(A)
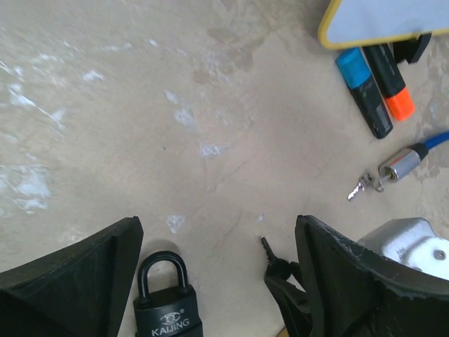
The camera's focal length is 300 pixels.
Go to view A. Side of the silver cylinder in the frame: right.
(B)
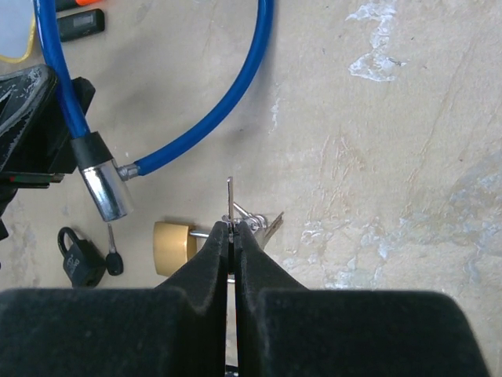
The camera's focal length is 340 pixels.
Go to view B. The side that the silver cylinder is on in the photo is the left.
